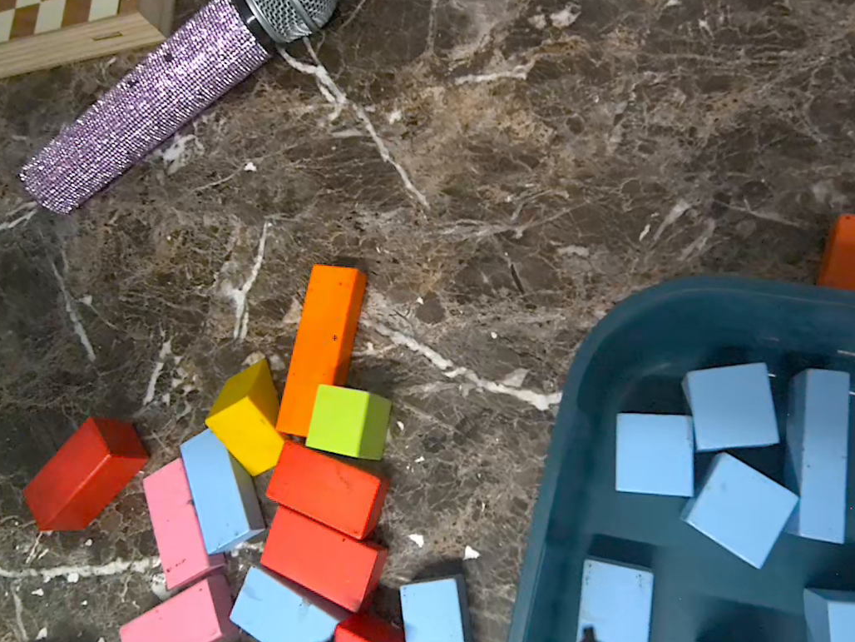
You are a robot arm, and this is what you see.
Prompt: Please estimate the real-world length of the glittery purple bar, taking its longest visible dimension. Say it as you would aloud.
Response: One hundred seventy-eight millimetres.

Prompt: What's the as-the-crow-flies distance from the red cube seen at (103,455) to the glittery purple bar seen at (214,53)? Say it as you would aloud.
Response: Two hundred thirty-two millimetres.

